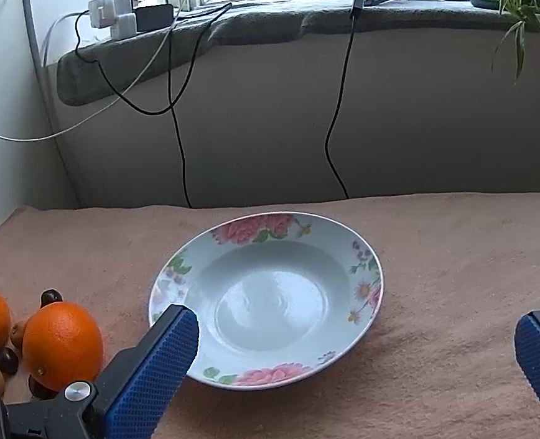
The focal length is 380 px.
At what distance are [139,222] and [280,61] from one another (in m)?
0.270

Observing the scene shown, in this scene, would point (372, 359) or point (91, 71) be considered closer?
point (372, 359)

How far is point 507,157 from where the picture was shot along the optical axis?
48.6 cm

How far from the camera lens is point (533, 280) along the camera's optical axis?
0.264m

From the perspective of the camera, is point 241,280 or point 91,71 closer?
point 241,280

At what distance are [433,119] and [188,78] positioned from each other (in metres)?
0.341

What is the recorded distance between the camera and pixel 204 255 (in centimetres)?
33.6

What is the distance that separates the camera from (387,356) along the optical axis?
9.64 inches

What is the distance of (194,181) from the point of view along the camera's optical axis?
0.593 m

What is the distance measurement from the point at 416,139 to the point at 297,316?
0.334 m

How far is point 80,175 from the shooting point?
2.124 feet

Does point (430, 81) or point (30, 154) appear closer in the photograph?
point (430, 81)

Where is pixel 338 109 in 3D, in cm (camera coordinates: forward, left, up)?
(45.3, -8.2, 13.6)

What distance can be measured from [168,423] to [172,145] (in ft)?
1.393

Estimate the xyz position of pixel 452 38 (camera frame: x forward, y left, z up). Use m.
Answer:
(0.414, -0.227, 0.236)

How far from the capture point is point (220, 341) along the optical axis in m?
0.278

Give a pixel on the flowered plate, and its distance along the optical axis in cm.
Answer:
(359, 286), 27.6 cm

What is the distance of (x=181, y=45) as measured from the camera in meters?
0.484
